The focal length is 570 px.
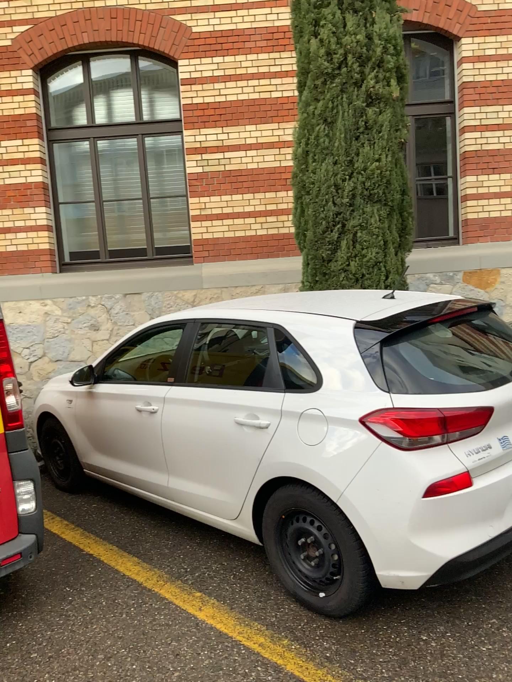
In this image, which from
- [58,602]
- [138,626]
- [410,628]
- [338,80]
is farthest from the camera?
[338,80]

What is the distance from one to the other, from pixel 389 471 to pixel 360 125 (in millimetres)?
3394

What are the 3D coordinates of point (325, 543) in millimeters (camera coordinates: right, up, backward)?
(321, -958, -2590)

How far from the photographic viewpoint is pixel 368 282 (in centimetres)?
493

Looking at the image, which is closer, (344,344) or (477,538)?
(477,538)

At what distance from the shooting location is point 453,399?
240cm

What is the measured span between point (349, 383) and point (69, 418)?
2.62 meters

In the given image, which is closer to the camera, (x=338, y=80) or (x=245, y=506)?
(x=245, y=506)

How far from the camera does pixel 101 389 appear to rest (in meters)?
3.96

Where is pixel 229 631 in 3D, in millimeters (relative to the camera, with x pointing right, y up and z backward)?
(-116, -1354, -2580)

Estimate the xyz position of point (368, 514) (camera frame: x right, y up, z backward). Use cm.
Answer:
(47, -76, -238)

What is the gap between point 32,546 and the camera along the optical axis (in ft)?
9.21

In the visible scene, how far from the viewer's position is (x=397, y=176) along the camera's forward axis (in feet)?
16.1

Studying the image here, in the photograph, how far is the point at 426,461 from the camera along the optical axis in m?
2.33

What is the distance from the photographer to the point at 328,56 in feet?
15.6

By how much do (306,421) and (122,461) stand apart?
176 cm

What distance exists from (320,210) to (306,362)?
2.50 m

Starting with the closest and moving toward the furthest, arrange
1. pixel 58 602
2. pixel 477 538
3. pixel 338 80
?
1. pixel 477 538
2. pixel 58 602
3. pixel 338 80

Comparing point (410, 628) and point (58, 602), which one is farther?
point (58, 602)

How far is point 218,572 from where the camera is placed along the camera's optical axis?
309cm

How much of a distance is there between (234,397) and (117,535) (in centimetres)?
139

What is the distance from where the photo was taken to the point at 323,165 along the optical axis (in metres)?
4.89

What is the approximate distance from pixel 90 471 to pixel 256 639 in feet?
7.08
